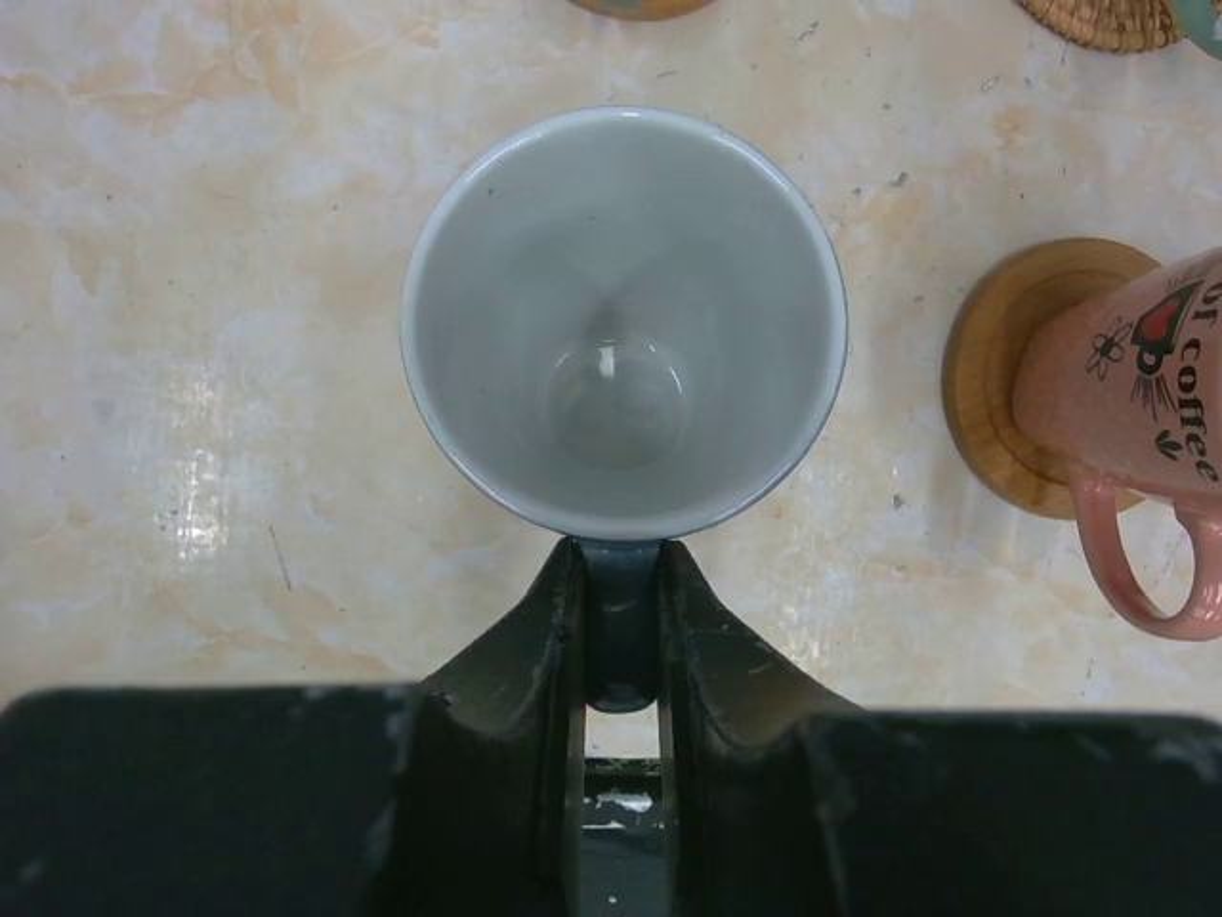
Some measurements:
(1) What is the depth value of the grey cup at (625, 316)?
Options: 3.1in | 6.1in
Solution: 6.1in
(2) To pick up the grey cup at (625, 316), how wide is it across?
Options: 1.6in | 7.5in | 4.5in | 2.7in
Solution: 2.7in
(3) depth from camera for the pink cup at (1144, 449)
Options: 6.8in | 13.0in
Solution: 6.8in
